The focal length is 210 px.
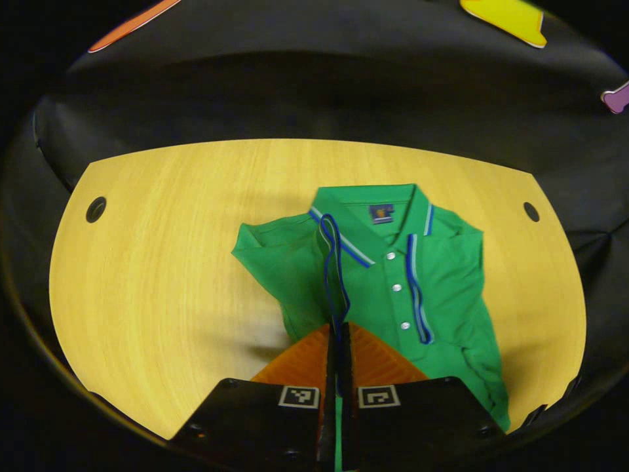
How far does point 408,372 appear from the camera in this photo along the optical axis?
0.208ft

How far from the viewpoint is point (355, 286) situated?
0.177m

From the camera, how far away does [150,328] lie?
163mm

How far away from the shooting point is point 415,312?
16.4 cm

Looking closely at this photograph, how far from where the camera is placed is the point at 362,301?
17.0 centimetres

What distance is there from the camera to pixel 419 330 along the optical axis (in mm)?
156

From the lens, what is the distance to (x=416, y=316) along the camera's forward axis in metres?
0.162

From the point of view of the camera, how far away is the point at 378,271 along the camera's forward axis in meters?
0.183

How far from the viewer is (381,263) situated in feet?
0.612
